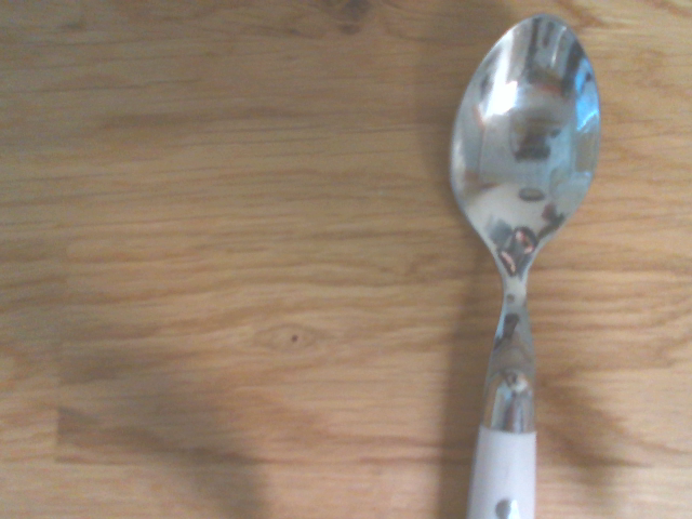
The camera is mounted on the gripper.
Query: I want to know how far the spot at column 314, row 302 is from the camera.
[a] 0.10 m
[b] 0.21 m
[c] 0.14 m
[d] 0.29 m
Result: c
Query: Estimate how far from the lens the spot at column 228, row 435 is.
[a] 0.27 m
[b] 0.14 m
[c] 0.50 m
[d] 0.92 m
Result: b
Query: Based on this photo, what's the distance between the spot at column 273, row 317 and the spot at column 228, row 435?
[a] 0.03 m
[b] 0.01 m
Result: a
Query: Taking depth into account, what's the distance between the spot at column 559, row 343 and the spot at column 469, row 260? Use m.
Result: 0.03 m
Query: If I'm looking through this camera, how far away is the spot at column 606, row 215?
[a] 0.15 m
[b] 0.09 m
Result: a
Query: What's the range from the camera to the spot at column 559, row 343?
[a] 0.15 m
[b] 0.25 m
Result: a
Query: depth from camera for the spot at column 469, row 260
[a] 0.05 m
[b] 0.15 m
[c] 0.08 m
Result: b
